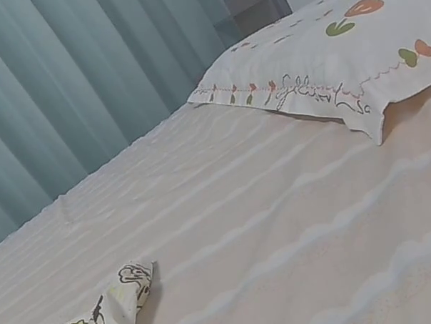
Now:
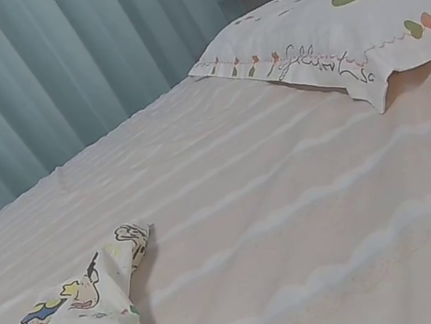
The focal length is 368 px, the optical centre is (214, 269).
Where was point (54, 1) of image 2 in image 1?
[53, 31]
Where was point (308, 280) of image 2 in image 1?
out of view
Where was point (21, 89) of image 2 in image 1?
[23, 117]
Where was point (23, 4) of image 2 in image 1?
[22, 34]
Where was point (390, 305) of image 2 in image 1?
out of view
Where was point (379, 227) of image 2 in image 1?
[378, 269]
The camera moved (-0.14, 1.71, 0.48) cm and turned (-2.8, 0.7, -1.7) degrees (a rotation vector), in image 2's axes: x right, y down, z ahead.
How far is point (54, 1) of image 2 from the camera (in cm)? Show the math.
Match in image 1: (53, 31)
Lens distortion: too large to triangulate
Depth ≈ 107.8 cm
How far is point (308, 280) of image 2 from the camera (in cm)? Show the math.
Match in image 1: out of view, so can't triangulate
Depth ≈ 20.4 cm
